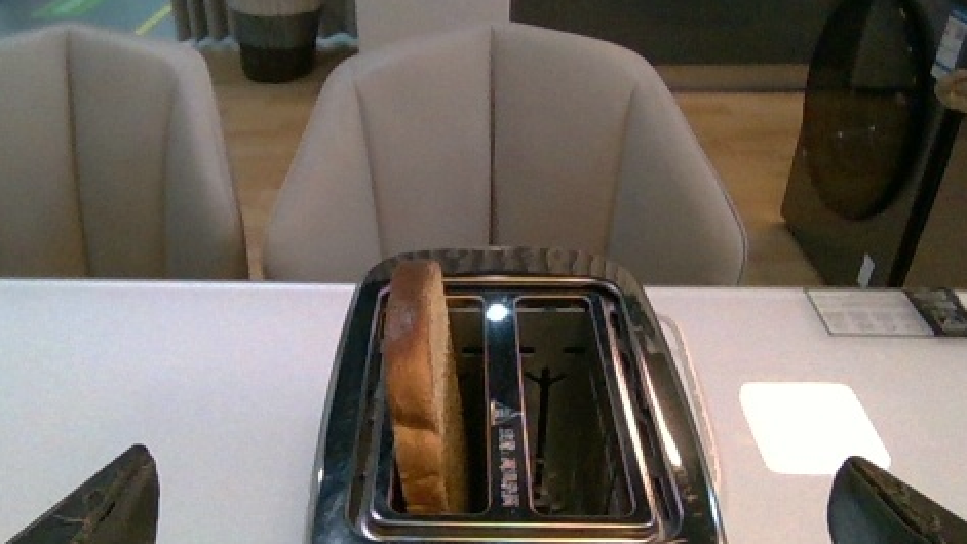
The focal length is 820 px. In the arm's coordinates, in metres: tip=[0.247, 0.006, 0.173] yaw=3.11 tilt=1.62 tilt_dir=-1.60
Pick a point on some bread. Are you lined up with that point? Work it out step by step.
Bread: pixel (421, 386)
Spot straight below the gripper: below the picture
Error right in the picture ≈ -0.014 m
Error up in the picture ≈ 0.187 m
Picture right, in the arm's axes = (cos(yaw), sin(yaw)) = (cos(3.11), sin(3.11)) = (-1.000, 0.032)
Picture up, in the arm's axes = (-sin(yaw), cos(yaw)) = (-0.032, -1.000)
Move = error right * picture right + error up * picture up = -0.014 * (-1.000, 0.032) + 0.187 * (-0.032, -1.000) = (0.008, -0.187) m
New position = tip + move = (0.247, 0.006) + (0.008, -0.187) = (0.255, -0.181) m
Distance to move = sqrt(0.008^2 + (-0.187)^2) = 0.187 m
Lined up (within 0.02 m)? 0.187 >= 0.02, so no
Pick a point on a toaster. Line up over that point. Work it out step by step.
Toaster: pixel (518, 503)
Spot straight below the gripper: below the picture
Error right in the picture ≈ 0.021 m
Error up in the picture ≈ 0.156 m
Picture right, in the arm's axes = (cos(yaw), sin(yaw)) = (cos(3.11), sin(3.11)) = (-1.000, 0.032)
Picture up, in the arm's axes = (-sin(yaw), cos(yaw)) = (-0.032, -1.000)
Move = error right * picture right + error up * picture up = 0.021 * (-1.000, 0.032) + 0.156 * (-0.032, -1.000) = (-0.026, -0.155) m
New position = tip + move = (0.247, 0.006) + (-0.026, -0.155) = (0.221, -0.149) m
Distance to move = sqrt((-0.026)^2 + (-0.155)^2) = 0.157 m
Lined up already (within 0.02 m)? 0.157 >= 0.02, so no
